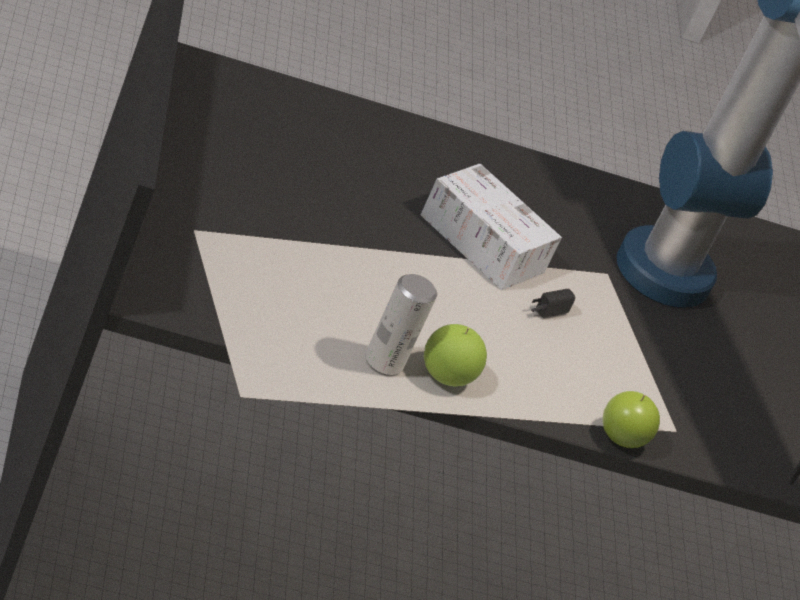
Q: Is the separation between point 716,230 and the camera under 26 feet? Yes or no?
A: Yes
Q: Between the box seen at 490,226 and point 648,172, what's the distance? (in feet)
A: 5.6 feet
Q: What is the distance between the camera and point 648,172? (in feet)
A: 17.2 feet
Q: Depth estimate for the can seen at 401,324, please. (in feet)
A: 10.9 feet
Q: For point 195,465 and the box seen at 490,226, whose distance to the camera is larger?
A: Point 195,465
